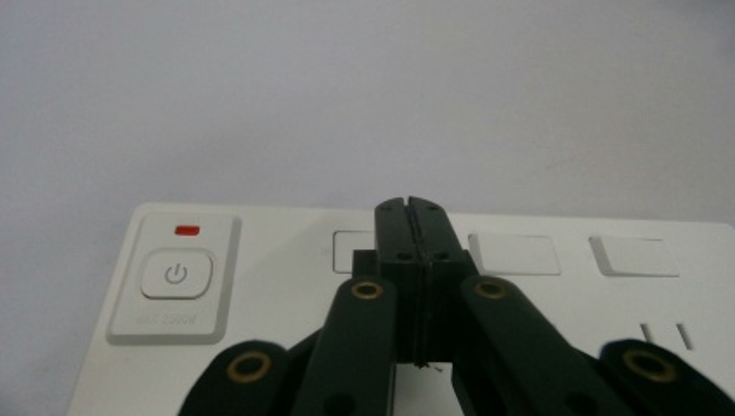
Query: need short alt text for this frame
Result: Closed black gripper over white power strip
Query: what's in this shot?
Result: A dark gripper with its jaws closed is over a white power strip that has a power button, a red indicator and a row of rectangular switches, on a plain pale surface.
Query: What's the range from the camera to the red indicator @ (186,231)?
Result: 11.0 centimeters
Query: Checking: how far is the point at (716,276) from my camera right now?
Result: 12.8 centimeters
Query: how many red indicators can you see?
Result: Just one
